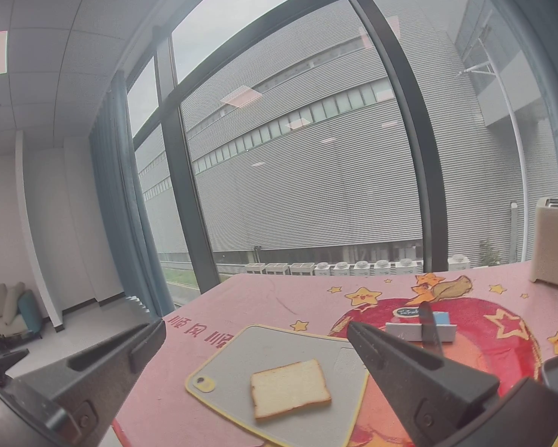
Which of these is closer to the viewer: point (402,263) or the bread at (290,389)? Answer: the bread at (290,389)
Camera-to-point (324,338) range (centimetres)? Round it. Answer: 31 cm
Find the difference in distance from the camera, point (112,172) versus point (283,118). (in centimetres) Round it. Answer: 75 cm
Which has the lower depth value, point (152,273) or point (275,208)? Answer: point (275,208)
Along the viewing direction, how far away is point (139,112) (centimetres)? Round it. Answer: 153 cm
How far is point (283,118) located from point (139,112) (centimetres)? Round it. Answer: 164 cm
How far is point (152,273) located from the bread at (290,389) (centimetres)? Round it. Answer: 187 cm
